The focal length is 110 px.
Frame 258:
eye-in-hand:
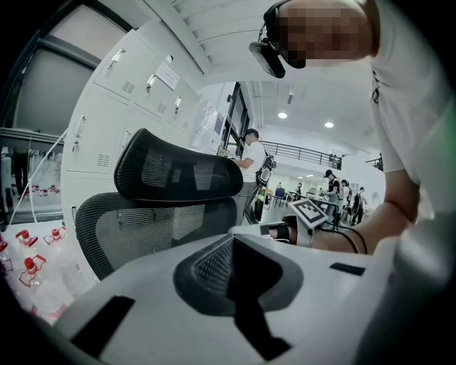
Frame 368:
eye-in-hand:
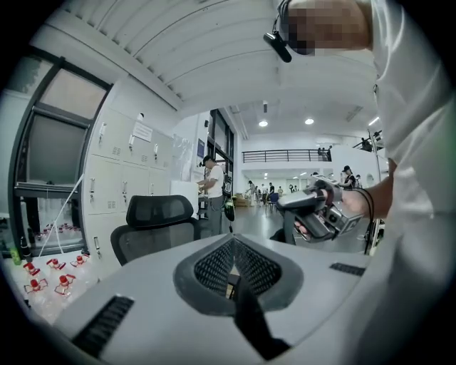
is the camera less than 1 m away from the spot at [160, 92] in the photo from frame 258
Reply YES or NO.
YES
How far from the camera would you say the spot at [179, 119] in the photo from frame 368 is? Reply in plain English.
Maybe 1.88 m.
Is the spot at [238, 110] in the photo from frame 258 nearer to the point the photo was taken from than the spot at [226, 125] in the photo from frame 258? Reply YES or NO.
NO
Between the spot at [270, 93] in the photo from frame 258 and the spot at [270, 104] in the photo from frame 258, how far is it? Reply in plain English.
Close to 0.69 m.
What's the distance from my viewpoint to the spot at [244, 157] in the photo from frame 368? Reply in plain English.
Around 5.78 m.
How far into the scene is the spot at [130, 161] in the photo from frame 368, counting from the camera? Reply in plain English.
The spot at [130, 161] in the photo from frame 368 sits about 0.77 m away.
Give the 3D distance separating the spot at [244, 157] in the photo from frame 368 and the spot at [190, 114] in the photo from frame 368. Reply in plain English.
roughly 4.24 m
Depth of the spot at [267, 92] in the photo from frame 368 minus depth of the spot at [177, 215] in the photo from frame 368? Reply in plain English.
About 0.74 m further away.
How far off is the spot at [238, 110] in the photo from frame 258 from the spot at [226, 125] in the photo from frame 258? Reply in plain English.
My estimate is 1.44 m.
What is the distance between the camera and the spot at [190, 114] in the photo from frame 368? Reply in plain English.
Roughly 1.84 m.
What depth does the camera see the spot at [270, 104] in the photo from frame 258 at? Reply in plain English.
About 4.44 m from the camera.
